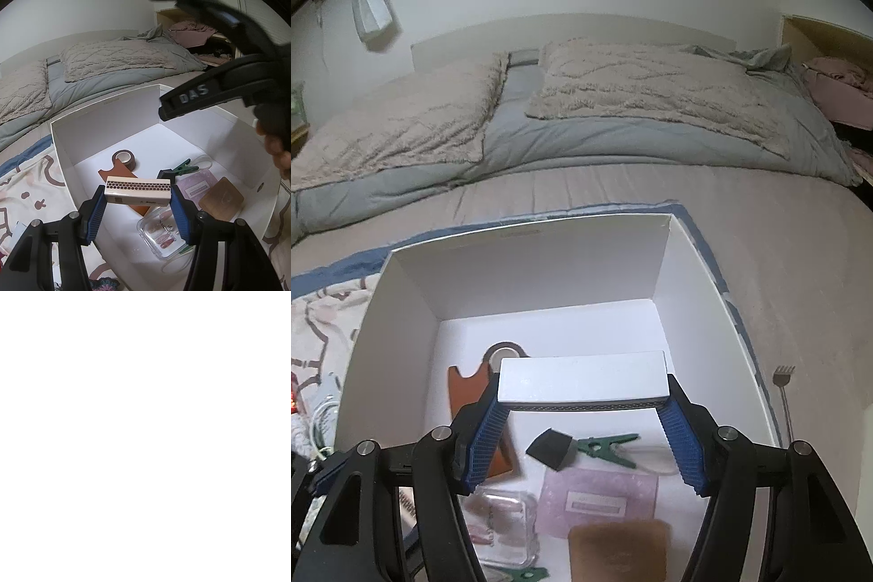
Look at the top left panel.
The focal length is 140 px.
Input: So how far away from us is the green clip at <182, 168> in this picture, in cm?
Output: 25.3 cm
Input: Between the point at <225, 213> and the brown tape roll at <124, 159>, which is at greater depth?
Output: The brown tape roll at <124, 159>
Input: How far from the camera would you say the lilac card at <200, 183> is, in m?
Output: 0.229 m
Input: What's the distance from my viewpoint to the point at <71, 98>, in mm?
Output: 553 mm
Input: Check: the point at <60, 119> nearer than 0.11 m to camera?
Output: No
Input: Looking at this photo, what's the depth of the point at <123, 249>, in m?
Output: 0.152 m
